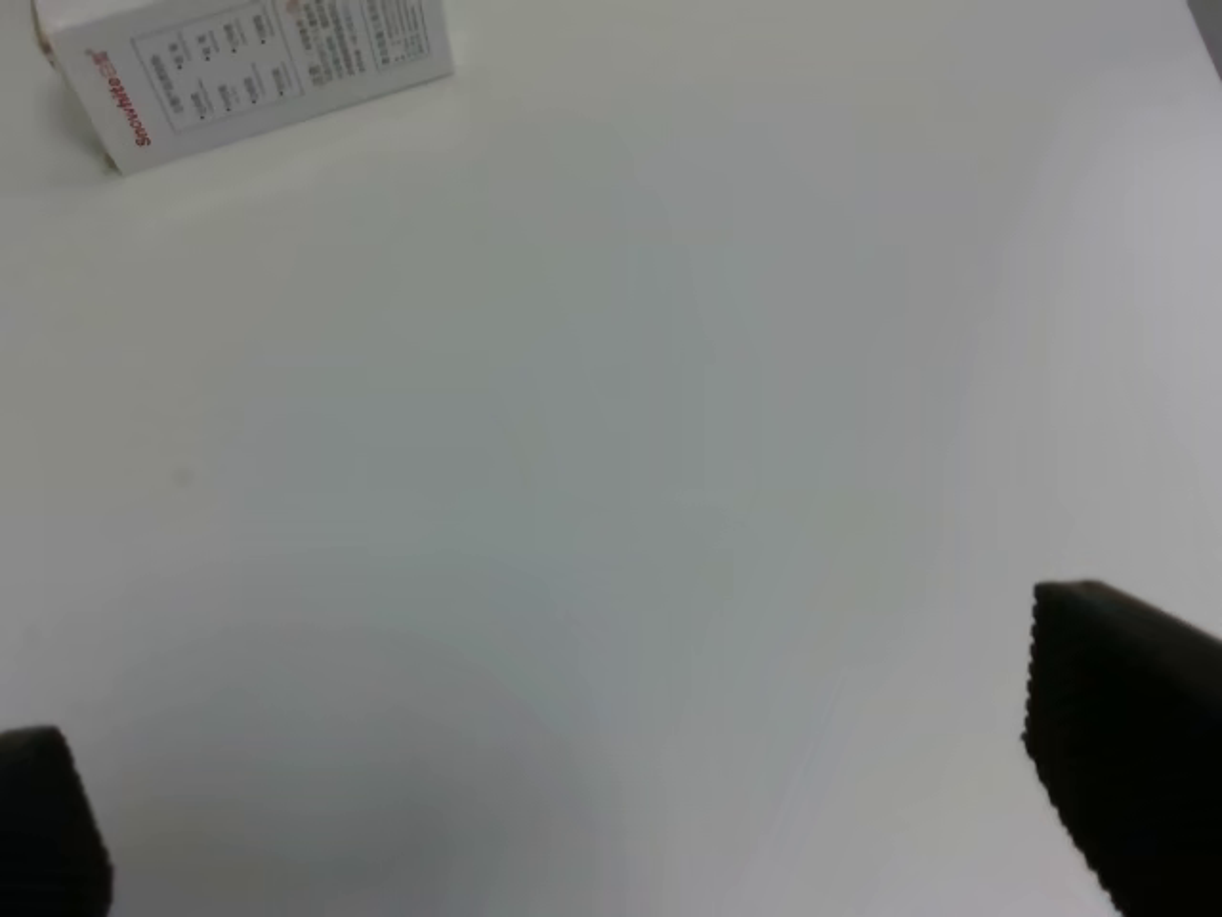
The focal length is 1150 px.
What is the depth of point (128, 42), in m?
0.398
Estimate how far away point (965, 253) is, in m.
0.408
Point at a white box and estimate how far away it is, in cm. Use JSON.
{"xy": [176, 77], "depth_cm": 41.8}
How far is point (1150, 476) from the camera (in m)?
0.357
